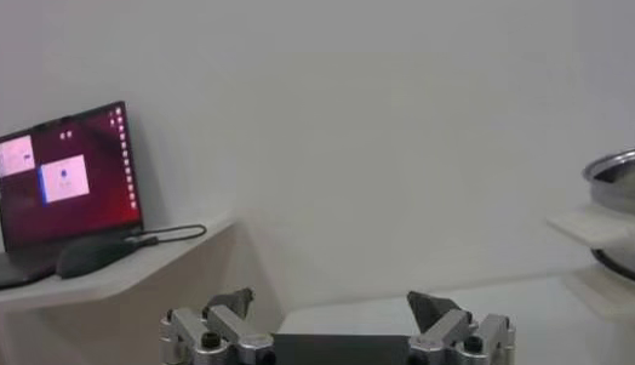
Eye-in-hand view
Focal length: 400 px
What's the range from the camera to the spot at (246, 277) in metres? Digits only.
0.788
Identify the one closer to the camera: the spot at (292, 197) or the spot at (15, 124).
spot at (292, 197)
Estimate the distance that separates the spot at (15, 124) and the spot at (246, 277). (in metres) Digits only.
0.669
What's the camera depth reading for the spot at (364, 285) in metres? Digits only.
0.725
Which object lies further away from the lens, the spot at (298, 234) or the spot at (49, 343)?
spot at (49, 343)
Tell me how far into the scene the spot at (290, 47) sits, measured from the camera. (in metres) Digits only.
0.733
